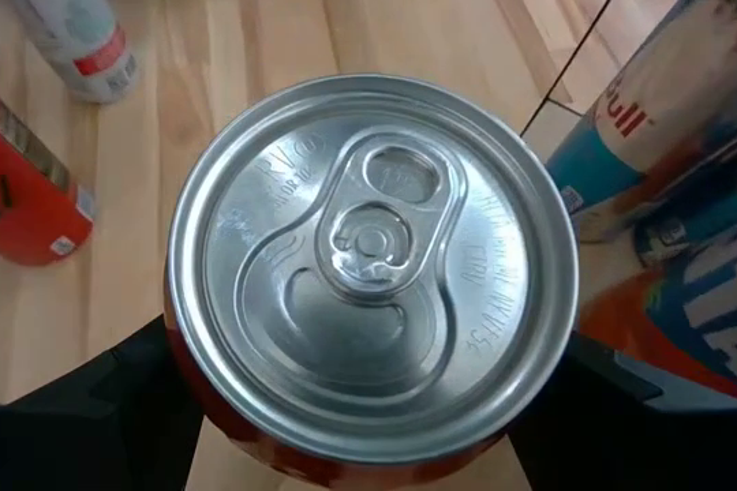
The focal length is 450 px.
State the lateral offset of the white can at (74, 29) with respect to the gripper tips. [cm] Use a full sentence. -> The lateral shift required before the jaws line up with the white can at (74, 29) is 16.3 centimeters left.
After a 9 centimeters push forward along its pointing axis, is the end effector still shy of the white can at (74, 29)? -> yes
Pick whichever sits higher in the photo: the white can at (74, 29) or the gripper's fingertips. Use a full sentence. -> In the photo, the white can at (74, 29) appears higher than the gripper's fingertips.
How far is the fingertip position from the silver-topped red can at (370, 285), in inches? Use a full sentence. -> Right now, the silver-topped red can at (370, 285) is 1.8 inches from the gripper tips.
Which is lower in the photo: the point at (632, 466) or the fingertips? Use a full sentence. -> In the photo, the point at (632, 466) appears lower than the fingertips.
